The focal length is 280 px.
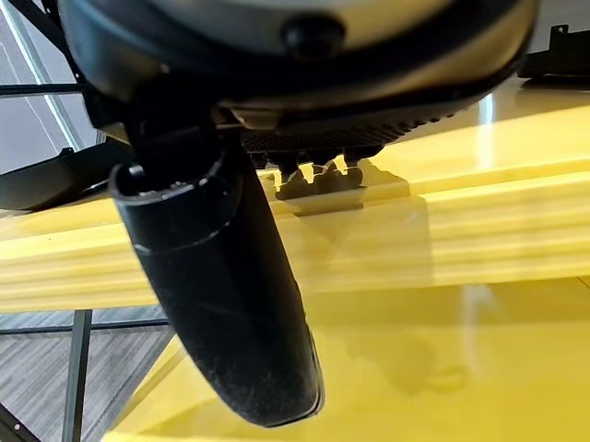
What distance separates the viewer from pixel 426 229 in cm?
11.0

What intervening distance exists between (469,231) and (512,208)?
16 mm

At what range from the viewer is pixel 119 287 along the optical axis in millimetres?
149

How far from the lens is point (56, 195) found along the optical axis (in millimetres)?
283

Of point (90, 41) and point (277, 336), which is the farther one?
point (277, 336)

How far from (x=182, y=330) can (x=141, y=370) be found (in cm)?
102.7

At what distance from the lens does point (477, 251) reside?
0.11 m

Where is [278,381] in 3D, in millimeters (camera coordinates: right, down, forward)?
(-4, 39, 71)

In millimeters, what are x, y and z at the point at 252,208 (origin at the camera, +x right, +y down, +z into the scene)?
(-9, -4, 58)

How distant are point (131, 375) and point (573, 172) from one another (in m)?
1.09

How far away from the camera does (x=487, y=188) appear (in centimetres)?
10.6

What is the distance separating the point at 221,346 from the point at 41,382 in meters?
1.28

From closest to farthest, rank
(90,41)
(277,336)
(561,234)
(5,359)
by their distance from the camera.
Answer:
(90,41), (277,336), (561,234), (5,359)

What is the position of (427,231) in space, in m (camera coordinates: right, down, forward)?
(0.053, 0.001, 0.111)

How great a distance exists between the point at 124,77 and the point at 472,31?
59 millimetres

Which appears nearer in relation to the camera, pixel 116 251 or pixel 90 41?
pixel 90 41

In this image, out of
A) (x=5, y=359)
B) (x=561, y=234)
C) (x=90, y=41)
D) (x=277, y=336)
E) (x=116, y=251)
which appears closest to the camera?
(x=90, y=41)

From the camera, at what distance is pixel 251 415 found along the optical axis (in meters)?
0.07

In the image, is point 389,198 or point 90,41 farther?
point 389,198

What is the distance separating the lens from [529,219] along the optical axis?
0.10m

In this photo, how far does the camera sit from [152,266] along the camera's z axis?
0.06m

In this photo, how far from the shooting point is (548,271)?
11.0cm

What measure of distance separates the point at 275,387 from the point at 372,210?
0.07 meters
